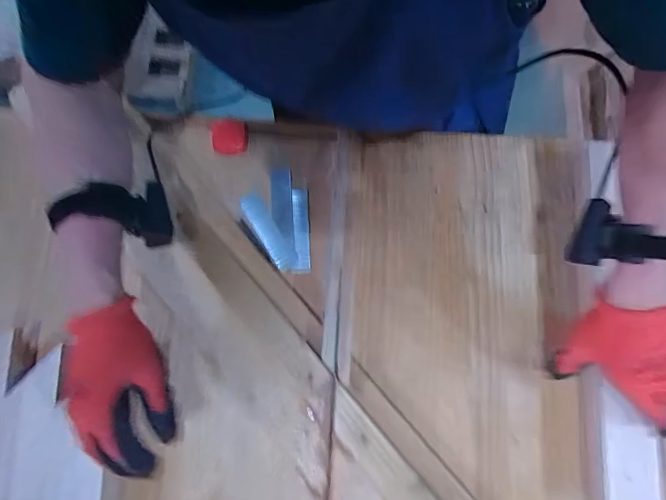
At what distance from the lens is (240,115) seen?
55.1 centimetres

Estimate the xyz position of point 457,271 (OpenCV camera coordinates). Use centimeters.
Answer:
(17.0, 3.0, 49.4)

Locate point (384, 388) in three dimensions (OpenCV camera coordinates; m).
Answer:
(0.066, 0.175, 0.457)

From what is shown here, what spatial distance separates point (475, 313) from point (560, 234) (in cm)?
17.2

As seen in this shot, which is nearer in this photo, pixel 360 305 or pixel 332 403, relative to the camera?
pixel 332 403

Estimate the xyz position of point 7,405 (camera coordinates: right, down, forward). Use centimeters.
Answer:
(-36.3, 17.3, 40.1)

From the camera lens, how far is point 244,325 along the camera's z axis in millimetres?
452

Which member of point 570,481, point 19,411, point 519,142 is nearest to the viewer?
point 19,411

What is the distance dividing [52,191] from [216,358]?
257 millimetres

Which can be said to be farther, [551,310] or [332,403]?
[551,310]

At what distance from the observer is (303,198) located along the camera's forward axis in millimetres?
515

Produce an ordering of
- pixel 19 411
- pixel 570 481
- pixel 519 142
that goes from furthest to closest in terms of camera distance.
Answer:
pixel 519 142 → pixel 570 481 → pixel 19 411

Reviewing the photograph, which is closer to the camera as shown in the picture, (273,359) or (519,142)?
(273,359)

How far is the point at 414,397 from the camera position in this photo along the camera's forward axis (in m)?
0.457

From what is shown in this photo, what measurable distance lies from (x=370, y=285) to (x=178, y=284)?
0.249 m

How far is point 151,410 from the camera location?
12.45 inches

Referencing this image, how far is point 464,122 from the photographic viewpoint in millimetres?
530

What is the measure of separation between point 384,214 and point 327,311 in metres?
0.163

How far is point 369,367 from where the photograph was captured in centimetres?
46.4

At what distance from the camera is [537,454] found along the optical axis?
0.448 m

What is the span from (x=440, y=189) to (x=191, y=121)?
1.261 feet

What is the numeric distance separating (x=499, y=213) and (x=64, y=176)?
0.525 meters

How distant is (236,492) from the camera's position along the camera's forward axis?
43.0cm
